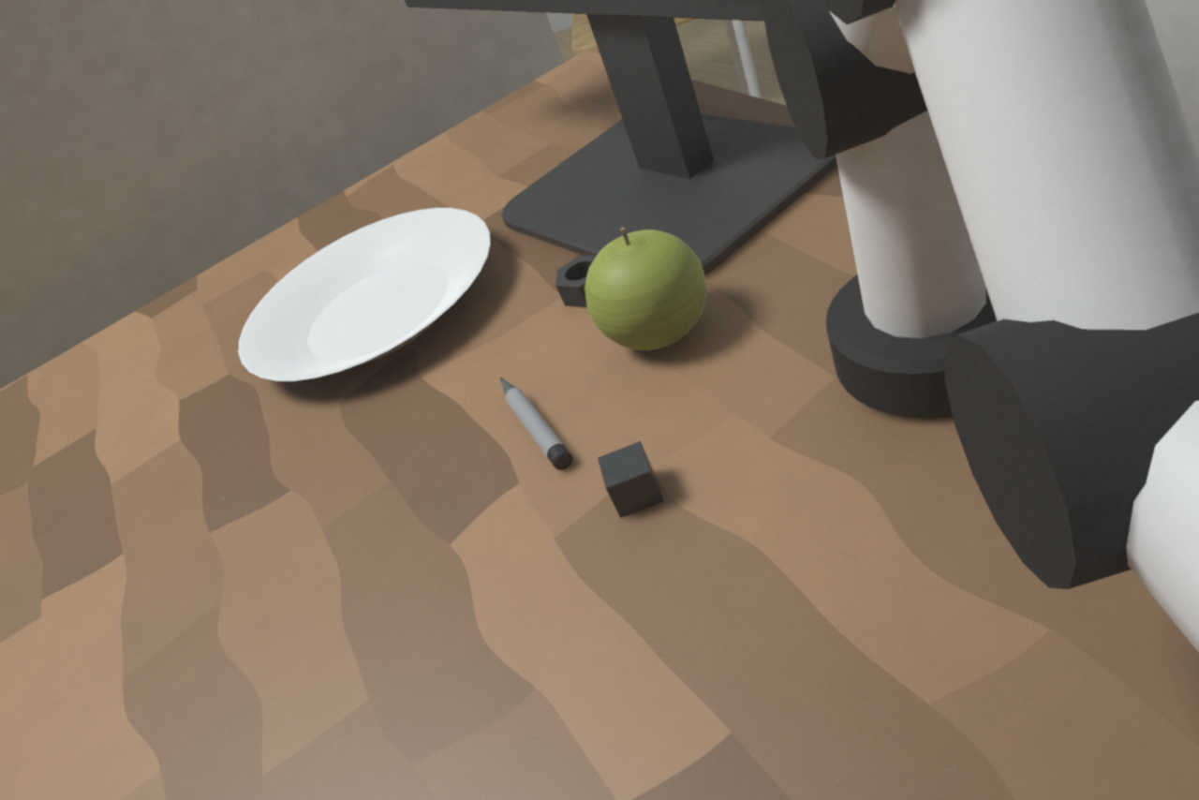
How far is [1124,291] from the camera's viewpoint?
20.1cm

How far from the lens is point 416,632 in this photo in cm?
41.1

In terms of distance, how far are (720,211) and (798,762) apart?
0.364 m

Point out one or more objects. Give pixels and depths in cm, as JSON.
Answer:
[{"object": "monitor", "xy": [664, 141], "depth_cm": 61.2}, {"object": "marker", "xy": [537, 426], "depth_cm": 47.4}]

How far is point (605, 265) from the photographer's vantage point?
1.562ft

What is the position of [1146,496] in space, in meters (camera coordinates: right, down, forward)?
(0.119, 0.021, 0.193)

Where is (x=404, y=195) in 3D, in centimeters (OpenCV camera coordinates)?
(-17.6, -18.4, 79.6)

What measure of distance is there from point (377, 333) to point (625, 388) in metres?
0.218

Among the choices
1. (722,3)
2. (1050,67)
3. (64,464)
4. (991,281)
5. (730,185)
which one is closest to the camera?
(1050,67)

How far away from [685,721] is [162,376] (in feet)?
1.767

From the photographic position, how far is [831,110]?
30.9cm

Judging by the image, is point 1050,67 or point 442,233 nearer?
point 1050,67

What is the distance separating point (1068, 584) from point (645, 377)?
0.977 ft

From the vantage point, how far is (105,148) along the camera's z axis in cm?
82.7

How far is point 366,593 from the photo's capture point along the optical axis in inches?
17.37

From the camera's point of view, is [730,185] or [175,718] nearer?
[175,718]

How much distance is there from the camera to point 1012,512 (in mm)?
236

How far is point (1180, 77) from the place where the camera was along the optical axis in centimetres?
75.7
